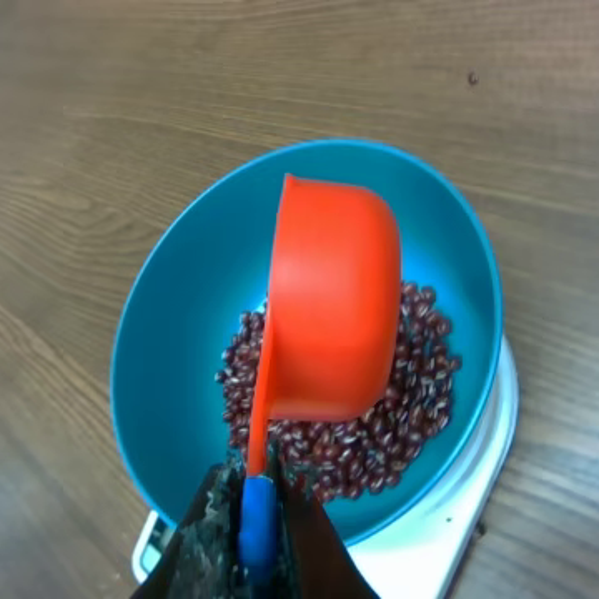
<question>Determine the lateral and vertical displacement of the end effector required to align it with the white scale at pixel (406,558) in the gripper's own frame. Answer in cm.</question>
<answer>Shift 6 centimetres to the right and 12 centimetres down.</answer>
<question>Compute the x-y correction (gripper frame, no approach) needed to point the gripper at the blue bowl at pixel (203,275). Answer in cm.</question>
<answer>In the gripper frame, pointing the fingers straight at the blue bowl at pixel (203,275) calls for a shift of 4 centimetres to the left and 3 centimetres down.</answer>
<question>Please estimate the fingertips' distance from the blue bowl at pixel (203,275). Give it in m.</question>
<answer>It's 0.19 metres.</answer>
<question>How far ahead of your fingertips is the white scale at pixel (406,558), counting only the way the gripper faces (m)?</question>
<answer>0.09 metres or so.</answer>
